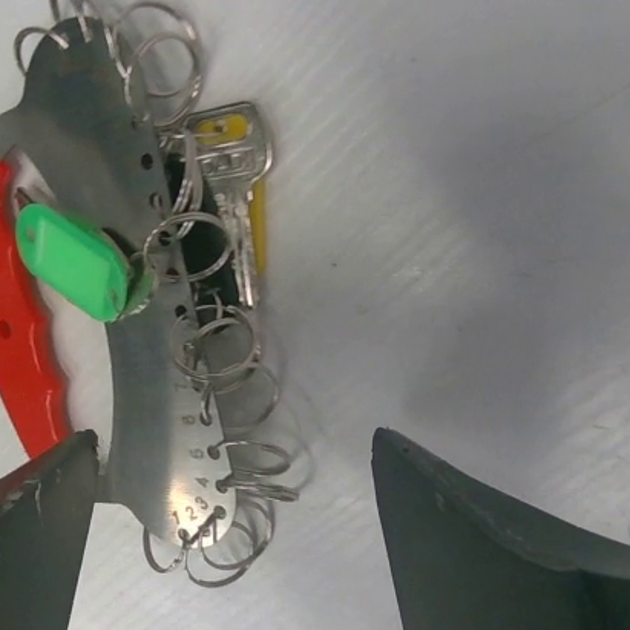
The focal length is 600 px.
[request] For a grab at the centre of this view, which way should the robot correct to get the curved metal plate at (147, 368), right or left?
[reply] left
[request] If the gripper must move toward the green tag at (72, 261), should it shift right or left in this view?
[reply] left
